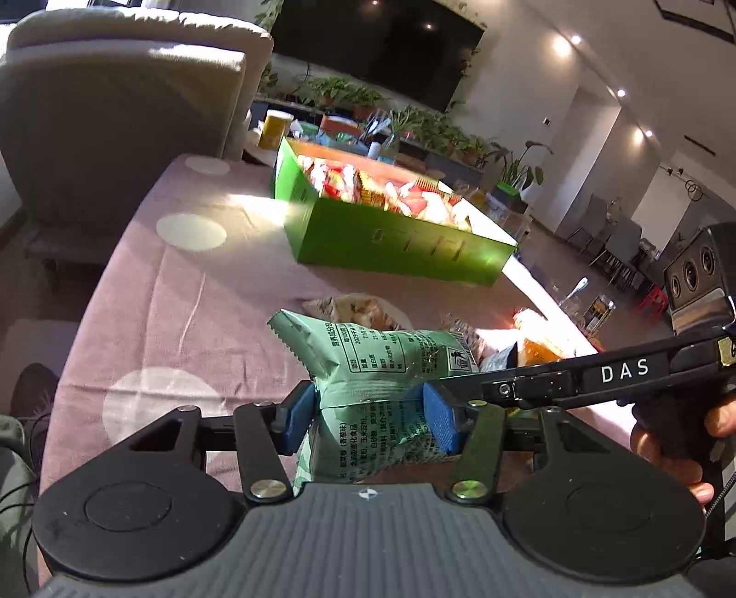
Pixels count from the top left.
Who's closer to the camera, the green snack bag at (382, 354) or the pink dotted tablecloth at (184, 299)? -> the green snack bag
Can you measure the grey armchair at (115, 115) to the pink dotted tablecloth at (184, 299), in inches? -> 18.4 inches
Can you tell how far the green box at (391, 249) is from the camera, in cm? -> 34.3 centimetres
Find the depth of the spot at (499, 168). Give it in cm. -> 299.2 centimetres
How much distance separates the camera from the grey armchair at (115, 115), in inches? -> 15.6 inches
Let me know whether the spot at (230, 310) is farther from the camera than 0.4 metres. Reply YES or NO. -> NO
